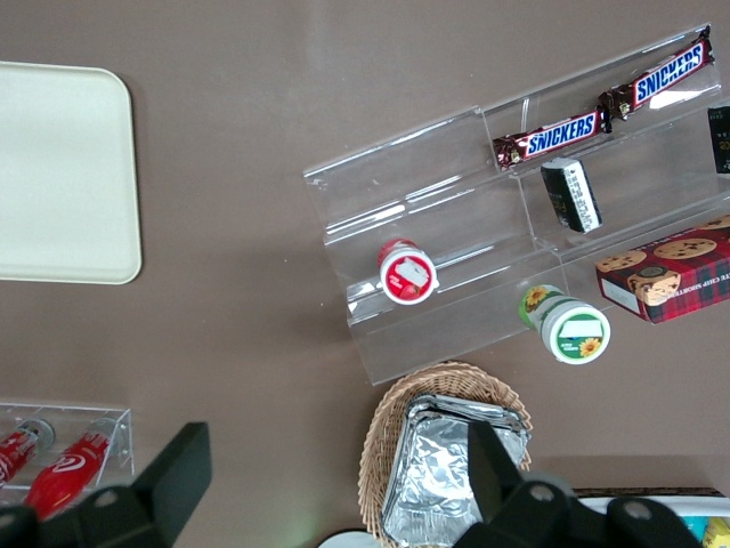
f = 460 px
Operator: Depth to the spot at (559, 238), please. Reply in plain English.
Robot: It's about 56.7 centimetres away.
Operator: How far off is the spot at (210, 109) from whoever took this picture? Reply in plain English.
Robot: Close to 52.9 centimetres.
Operator: Estimate how far the spot at (398, 222) lies from the spot at (233, 467) in the physical scene. Reply in plain English.
Robot: The distance is about 42.1 centimetres.
Operator: Pick the nearer of the spot at (233, 467) and the spot at (243, 80). Reply in plain English.
Robot: Closer: the spot at (243, 80)
Operator: what depth is the spot at (140, 249) at
Reply in plain English.
Robot: Its depth is about 56.4 centimetres.
Operator: Less than 100 centimetres from the camera: is that where the spot at (208, 29) is? (Y/N)
Robot: Y
Operator: Distance of the spot at (398, 222) from the lens? Reply in plain English.
Robot: 56.2 centimetres from the camera.
